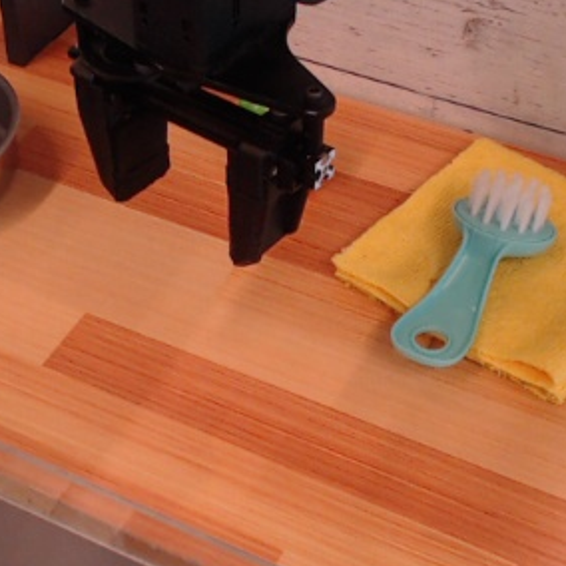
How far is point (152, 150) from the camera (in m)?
0.417
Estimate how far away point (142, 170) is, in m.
0.417
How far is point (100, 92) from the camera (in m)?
0.382
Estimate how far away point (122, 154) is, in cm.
40.4
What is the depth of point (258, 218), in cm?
36.6
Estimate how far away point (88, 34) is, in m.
0.391
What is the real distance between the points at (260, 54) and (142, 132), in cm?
6.5
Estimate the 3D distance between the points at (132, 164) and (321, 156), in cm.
8.5
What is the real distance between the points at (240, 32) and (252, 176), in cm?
4.2
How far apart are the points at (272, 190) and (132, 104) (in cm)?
6.8
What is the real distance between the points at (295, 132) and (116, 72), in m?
0.068
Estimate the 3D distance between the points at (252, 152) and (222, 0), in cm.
4.4
